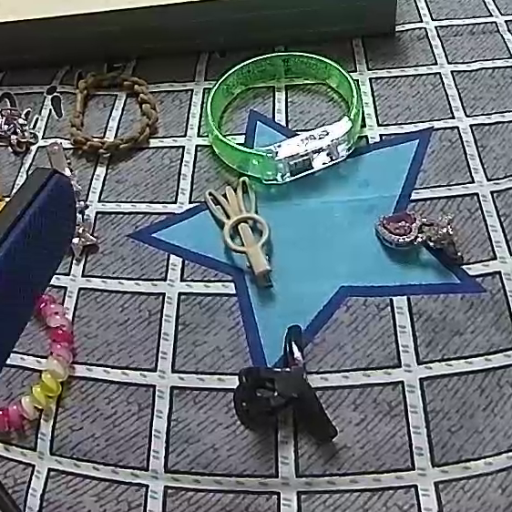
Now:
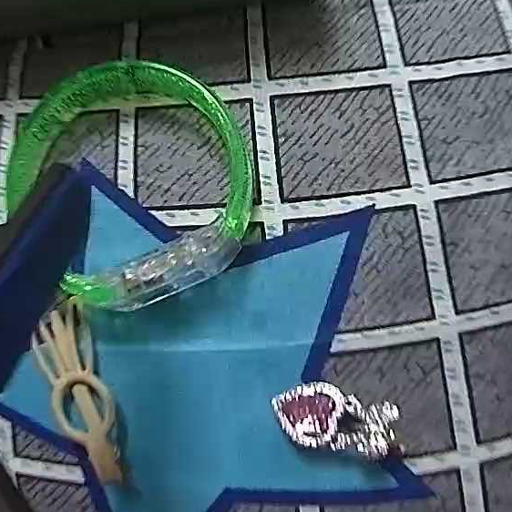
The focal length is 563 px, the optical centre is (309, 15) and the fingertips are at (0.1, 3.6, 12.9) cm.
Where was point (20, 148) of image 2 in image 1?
[212, 98]
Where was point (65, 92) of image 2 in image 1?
[239, 73]
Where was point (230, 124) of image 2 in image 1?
[349, 84]
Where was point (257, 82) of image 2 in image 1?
[360, 72]
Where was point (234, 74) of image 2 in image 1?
[346, 68]
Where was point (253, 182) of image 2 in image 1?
[361, 116]
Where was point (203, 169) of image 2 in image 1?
[330, 112]
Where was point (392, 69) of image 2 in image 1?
[440, 65]
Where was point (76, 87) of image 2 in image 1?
[247, 69]
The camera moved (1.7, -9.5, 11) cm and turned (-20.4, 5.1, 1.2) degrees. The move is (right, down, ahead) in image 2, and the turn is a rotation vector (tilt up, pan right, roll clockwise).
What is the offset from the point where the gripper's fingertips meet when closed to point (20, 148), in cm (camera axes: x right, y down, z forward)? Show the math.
In image 1: (212, 98)
Lens distortion: large, but it mostly cancels out here
With the camera's turn undone = (212, 98) rotated by (20.4, -5.1, -1.2) degrees = (157, -103)
Parallax in y = -103 − 148 = -251 px
Pixels from centre = -103 − 15 = -118 px
Depth = (focal length × move down − pixels from centre × move ahead) / parallax = (563 × (-9.5) − (-118) × 11) / (-251) = (-5348.5 − (-1298)) / (-251) = -4050.5 / (-251) = 16.1 cm
Right of the camera ≈ -9.3 cm
Down from the camera ≈ 4.3 cm
Offset = (right, down, depth) − fingertips = (-9.3, 4.3, 16.1) − (0.1, 3.6, 12.9) = (-9.4, 0.7, 3.2) cm
Would closing now pinch that exact spot? no
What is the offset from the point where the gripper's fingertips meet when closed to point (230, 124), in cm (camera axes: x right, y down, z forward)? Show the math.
In image 1: (349, 84)
Lens distortion: small
With the camera's turn undone = (349, 84) rotated by (20.4, -5.1, -1.2) degrees = (298, -120)
Parallax in y = -120 − 124 = -244 px
Pixels from centre = -120 − 15 = -135 px
Depth = (focal length × move down − pixels from centre × move ahead) / parallax = (563 × (-9.5) − (-135) × 11) / (-244) = (-5348.5 − (-1485)) / (-244) = -3863.5 / (-244) = 15.8 cm
Right of the camera = (x − centre x) × depth / focal length = (230 − 309) × 15.8 / 563 = -2.2 cm
Down from the camera = (y − centre y) × depth / focal length = (124 − 15) × 15.8 / 563 = 3.1 cm
Offset = (right, down, depth) − fingertips = (-2.2, 3.1, 15.8) − (0.1, 3.6, 12.9) = (-2.3, -0.5, 2.9) cm
Would closing now pinch that exact spot? no
